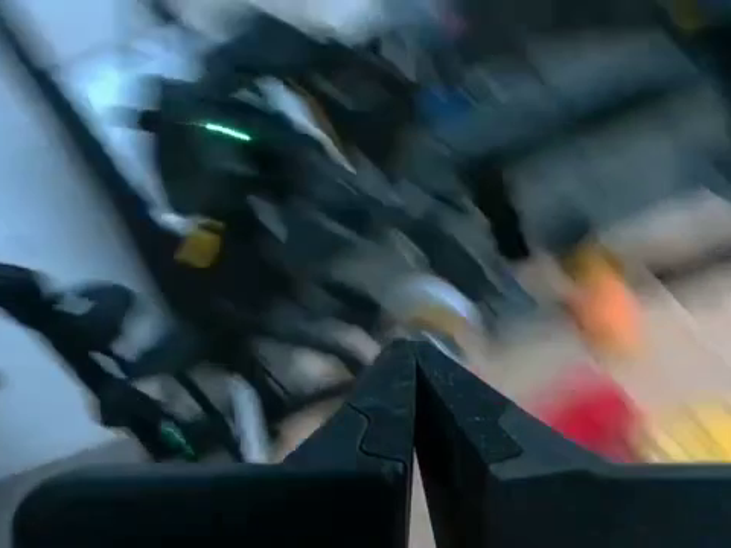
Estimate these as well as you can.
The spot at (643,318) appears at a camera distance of 67.0 centimetres.
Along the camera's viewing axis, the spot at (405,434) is 6.5 centimetres out.
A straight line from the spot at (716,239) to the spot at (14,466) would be 265.6 centimetres long.
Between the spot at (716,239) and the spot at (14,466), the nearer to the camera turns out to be the spot at (716,239).
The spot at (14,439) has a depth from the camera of 211.8 centimetres.
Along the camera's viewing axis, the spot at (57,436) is 218.5 centimetres out.
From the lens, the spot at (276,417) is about 80.6 centimetres away.
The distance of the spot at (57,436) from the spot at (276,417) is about 191.5 centimetres.
